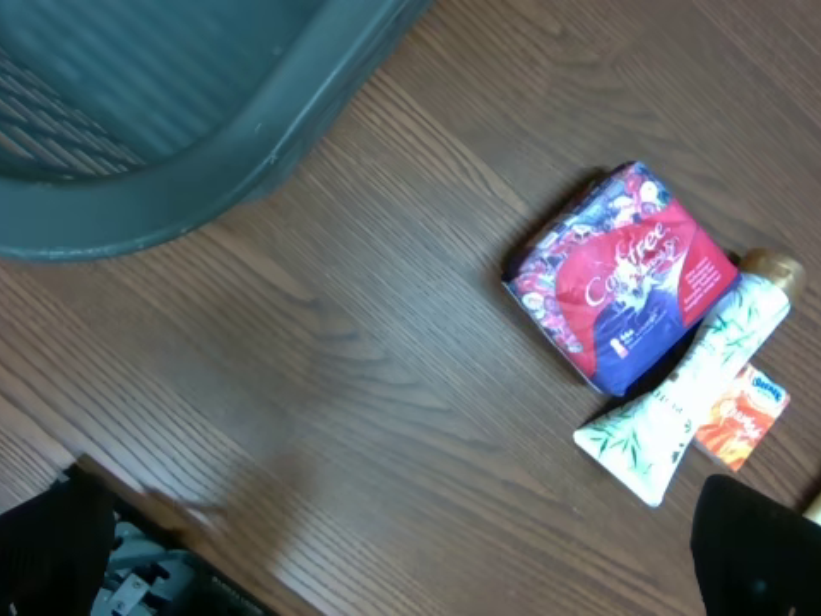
- Distance between end-effector fingertips and the tube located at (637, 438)? Report lengths in cm.
- The Euclidean distance from the gripper fingertips to the tube is 36.1cm.
- depth of the orange packet located at (751, 404)
Report lengths in cm.
- The orange packet located at (751, 404) lies at roughly 42.6cm from the camera.
- Q: lateral offset of the orange packet located at (751, 404) from the end effector's fingertips. Report lengths in cm.
- The sideways correction needed to align the end effector with the orange packet located at (751, 404) is 27.6cm to the right.
